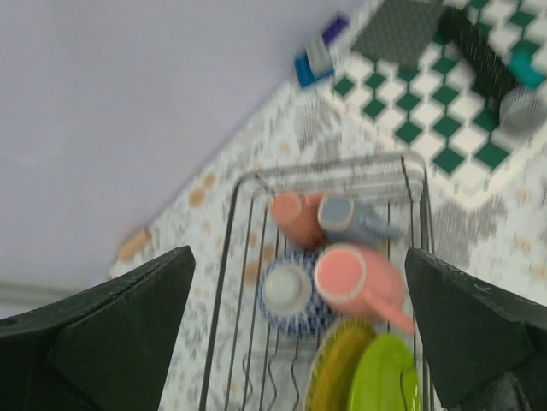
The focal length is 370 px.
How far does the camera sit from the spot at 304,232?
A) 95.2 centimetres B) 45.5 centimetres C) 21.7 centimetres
B)

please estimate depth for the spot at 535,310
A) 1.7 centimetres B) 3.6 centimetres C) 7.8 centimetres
C)

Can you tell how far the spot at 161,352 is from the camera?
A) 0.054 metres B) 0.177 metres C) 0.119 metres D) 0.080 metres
C)

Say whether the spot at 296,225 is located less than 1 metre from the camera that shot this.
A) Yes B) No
A)

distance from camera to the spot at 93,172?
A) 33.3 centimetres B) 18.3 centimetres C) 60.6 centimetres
C)

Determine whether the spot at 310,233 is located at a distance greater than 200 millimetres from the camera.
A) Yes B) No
A)

